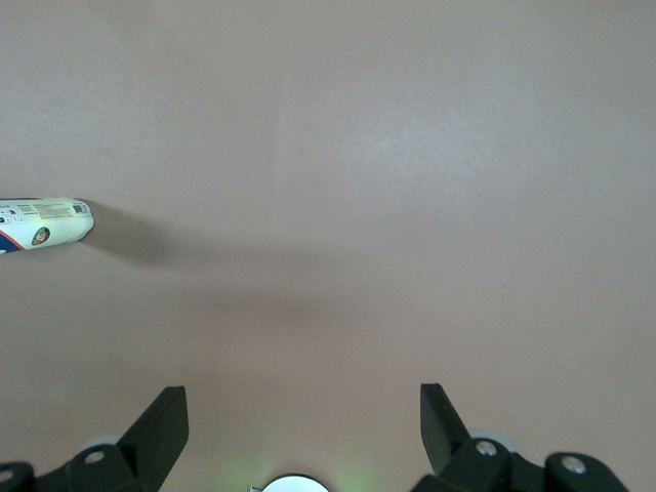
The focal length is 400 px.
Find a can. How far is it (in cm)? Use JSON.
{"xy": [33, 222], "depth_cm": 53.5}
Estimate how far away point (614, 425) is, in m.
0.653
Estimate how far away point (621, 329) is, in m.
0.630
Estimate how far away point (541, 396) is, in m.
0.654
